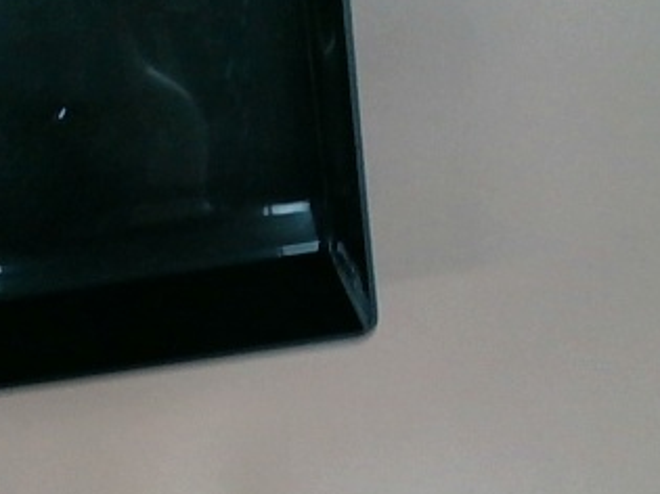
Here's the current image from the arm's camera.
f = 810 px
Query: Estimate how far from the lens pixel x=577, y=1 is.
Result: 47.5 centimetres or so.
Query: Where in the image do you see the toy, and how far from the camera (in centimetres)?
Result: I can't find the toy in this picture.
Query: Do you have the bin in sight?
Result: yes
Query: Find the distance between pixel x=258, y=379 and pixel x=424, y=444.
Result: Around 13.1 centimetres.
